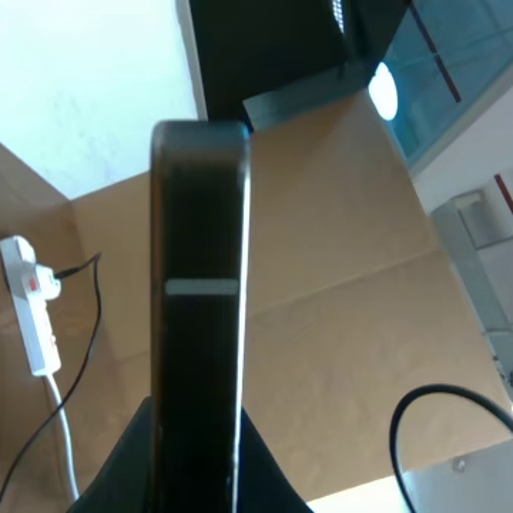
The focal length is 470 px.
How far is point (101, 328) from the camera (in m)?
1.060
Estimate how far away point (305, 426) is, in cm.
99.4
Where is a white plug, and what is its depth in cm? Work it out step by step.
Location: (34, 285)
Endpoints: (21, 236), (56, 370)
Size in pixels = √((56 - 21)² + (370 - 236)²) = 138 px
Actual size ≈ 20.4 cm
Depth = focal length · actual size / size in pixels = 470 · 20.4 / 138 = 69.5 cm
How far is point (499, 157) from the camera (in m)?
2.219
